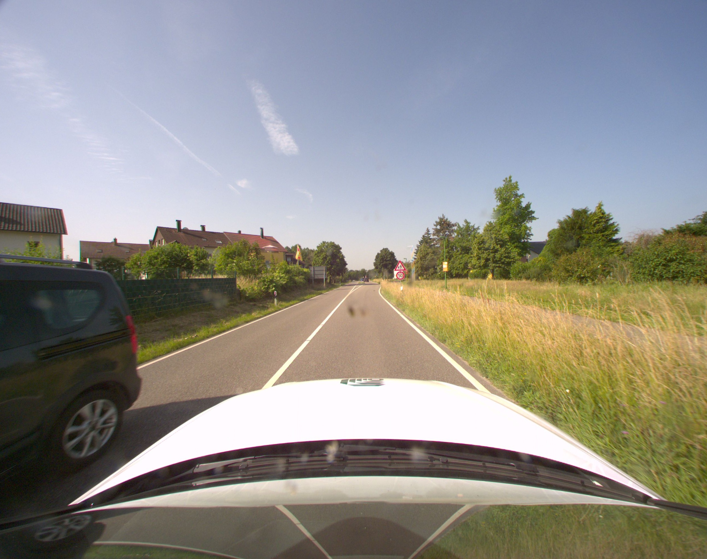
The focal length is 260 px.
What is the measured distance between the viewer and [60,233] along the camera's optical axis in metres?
29.5

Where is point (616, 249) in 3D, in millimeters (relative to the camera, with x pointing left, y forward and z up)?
(-27675, 28400, 2966)

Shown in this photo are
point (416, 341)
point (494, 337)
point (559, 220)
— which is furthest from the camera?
point (559, 220)

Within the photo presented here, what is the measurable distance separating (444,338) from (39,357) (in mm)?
6237

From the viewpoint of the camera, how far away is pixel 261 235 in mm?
57996

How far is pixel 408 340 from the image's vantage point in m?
6.39

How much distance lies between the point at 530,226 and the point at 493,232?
1614 cm

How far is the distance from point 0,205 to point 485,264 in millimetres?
56389

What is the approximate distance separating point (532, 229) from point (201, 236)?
188 feet

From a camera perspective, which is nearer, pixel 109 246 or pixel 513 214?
pixel 513 214

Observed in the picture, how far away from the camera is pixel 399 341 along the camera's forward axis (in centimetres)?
634

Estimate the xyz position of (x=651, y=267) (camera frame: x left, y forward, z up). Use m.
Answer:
(-15.03, 13.58, 0.51)

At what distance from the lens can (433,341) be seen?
6384 millimetres

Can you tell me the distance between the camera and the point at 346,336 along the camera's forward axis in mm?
7009

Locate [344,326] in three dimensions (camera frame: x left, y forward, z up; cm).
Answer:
(46, 862, -154)

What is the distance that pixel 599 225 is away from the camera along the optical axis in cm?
2957

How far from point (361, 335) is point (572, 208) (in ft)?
127

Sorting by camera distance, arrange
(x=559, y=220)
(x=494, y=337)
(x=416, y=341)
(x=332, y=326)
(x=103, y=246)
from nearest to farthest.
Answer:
(x=494, y=337) < (x=416, y=341) < (x=332, y=326) < (x=559, y=220) < (x=103, y=246)

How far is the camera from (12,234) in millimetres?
27404

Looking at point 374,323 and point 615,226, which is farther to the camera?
point 615,226

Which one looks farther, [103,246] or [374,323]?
[103,246]

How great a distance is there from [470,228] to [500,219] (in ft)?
19.8

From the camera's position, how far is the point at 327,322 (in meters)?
9.26
